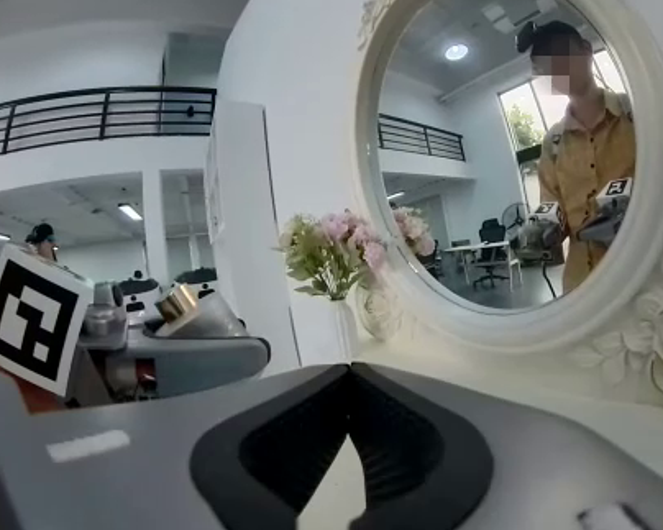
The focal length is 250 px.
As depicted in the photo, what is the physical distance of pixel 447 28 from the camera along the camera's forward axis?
27.9cm

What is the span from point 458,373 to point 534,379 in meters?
0.120

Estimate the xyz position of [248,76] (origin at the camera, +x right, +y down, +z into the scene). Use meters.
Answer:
(-0.583, -1.256, 1.363)

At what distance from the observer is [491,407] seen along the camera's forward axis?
6.3cm

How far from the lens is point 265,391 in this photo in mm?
83

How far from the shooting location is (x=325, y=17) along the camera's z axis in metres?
0.538

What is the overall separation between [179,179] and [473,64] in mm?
3807

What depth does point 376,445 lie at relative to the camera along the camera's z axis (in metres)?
0.086

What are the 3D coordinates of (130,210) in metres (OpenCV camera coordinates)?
(-3.460, -0.852, 3.571)

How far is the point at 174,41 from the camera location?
9.497 ft

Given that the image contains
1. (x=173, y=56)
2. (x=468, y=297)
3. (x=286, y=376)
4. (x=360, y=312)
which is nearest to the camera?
(x=286, y=376)

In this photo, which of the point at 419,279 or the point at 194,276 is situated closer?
the point at 419,279

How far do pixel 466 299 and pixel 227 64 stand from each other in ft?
9.691

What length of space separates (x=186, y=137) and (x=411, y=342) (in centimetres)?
351.7

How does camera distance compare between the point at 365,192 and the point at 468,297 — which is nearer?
the point at 468,297

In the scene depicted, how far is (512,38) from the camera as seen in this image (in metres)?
0.206

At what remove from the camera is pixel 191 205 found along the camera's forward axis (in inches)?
144.89

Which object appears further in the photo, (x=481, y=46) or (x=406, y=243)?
(x=406, y=243)

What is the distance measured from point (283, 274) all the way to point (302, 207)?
0.431 meters

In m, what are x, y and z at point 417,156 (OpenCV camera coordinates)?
(0.160, -0.201, 0.417)

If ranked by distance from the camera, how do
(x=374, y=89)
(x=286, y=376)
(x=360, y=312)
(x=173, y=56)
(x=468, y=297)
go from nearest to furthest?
(x=286, y=376) → (x=468, y=297) → (x=374, y=89) → (x=360, y=312) → (x=173, y=56)

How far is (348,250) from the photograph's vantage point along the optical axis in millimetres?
448

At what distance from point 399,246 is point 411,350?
21.0 centimetres
